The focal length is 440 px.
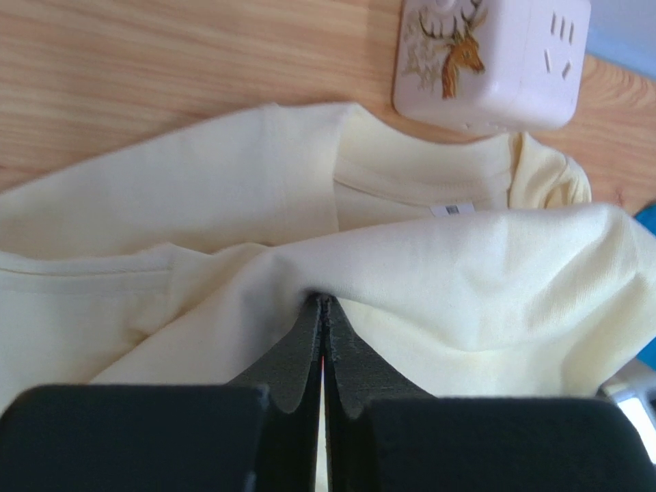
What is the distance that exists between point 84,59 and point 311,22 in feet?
0.28

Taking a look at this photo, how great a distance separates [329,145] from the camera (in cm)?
18.3

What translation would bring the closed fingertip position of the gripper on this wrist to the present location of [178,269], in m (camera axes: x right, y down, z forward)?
(-0.050, -0.012, 0.005)

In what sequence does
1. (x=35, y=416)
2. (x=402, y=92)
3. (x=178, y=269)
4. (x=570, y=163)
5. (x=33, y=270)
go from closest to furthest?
1. (x=35, y=416)
2. (x=33, y=270)
3. (x=178, y=269)
4. (x=402, y=92)
5. (x=570, y=163)

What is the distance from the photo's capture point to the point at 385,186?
20.8 cm

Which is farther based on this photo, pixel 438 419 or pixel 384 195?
pixel 384 195

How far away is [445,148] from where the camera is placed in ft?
0.73

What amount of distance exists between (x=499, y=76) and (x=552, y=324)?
10.5cm

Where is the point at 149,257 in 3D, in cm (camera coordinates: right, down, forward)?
(-6.0, 0.4, 14.9)

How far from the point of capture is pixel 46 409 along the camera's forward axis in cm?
3.2

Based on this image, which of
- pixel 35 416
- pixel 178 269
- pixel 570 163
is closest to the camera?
pixel 35 416

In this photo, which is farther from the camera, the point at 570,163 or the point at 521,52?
the point at 570,163

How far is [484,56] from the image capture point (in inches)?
6.39

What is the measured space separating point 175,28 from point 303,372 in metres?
0.13

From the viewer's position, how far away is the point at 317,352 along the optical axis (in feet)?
0.33

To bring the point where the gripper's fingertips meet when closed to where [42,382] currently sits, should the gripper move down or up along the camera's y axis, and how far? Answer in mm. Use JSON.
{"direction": "down", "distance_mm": 23}

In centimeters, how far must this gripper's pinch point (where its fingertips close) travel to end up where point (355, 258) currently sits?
2.0

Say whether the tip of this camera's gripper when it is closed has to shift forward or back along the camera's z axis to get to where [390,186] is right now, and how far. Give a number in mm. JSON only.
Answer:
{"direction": "forward", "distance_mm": 61}

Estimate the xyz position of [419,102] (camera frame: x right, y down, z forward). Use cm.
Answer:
(3.9, -6.1, 18.8)

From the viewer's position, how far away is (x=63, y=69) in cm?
13.6

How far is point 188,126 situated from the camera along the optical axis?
157mm

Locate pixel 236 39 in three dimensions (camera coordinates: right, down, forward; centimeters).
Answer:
(-3.4, -7.6, 16.3)

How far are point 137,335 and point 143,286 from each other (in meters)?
0.02

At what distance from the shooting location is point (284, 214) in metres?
0.18

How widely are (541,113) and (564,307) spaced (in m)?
0.08

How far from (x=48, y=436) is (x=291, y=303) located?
4.46 inches

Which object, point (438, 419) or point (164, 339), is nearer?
point (438, 419)
